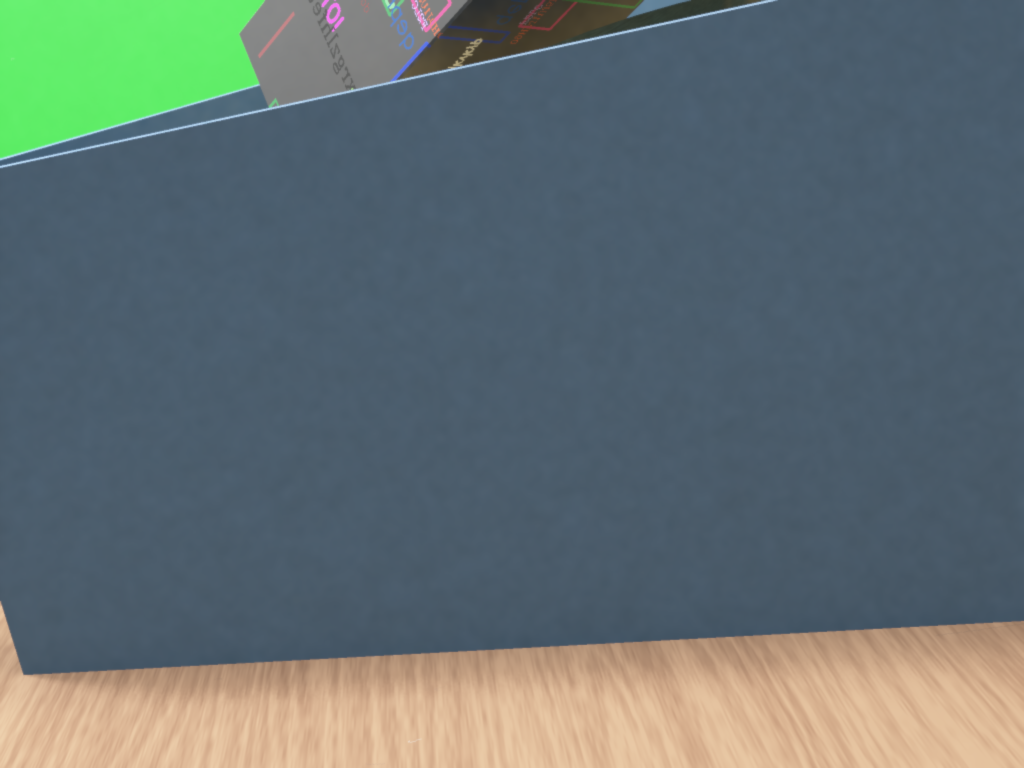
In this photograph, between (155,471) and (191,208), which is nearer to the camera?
(191,208)

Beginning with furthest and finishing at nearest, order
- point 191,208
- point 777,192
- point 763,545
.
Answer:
point 191,208, point 763,545, point 777,192

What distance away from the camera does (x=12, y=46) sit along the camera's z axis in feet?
4.150

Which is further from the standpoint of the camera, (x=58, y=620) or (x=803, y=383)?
(x=58, y=620)

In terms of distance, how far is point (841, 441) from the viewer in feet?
1.564

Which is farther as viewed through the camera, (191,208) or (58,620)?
(58,620)

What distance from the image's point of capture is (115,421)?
22.49 inches

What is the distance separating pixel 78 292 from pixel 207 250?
0.169 ft

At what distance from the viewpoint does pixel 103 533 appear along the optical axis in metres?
0.587

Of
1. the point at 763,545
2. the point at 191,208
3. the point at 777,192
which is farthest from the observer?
the point at 191,208

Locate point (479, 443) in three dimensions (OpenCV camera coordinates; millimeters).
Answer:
(-9, 17, 521)

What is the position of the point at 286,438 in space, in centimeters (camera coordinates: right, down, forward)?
(-6.8, 1.7, 54.7)

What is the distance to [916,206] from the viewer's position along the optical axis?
45.0 cm

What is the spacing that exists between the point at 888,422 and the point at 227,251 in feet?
0.658

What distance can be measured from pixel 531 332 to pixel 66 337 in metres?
0.160

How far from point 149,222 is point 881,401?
0.225 metres

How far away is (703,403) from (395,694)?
0.126 m

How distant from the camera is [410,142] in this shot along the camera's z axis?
0.501 metres

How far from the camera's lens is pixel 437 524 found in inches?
21.05

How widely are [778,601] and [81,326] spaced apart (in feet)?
0.764

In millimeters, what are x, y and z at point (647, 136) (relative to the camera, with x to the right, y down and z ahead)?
(36, -65, 473)

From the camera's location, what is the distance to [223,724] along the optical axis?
0.532 metres

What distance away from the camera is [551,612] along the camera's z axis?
528mm
